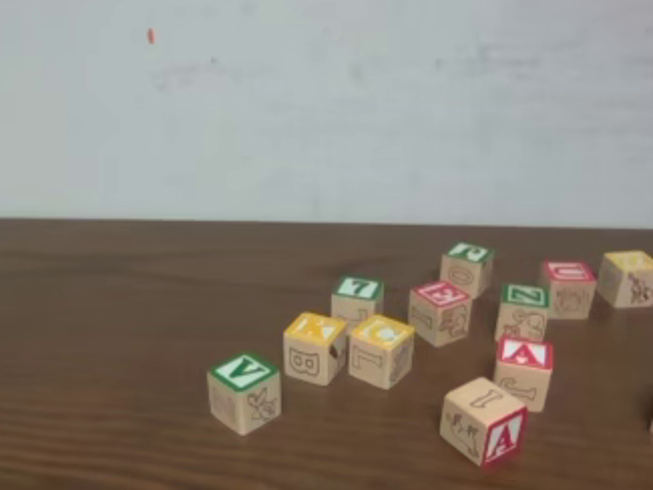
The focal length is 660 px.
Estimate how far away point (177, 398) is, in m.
0.395
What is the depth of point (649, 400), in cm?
37.7
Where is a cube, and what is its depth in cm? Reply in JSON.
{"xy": [244, 382], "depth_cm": 35.6}
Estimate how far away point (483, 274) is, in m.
0.478
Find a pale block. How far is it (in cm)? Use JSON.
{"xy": [382, 338], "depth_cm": 38.8}
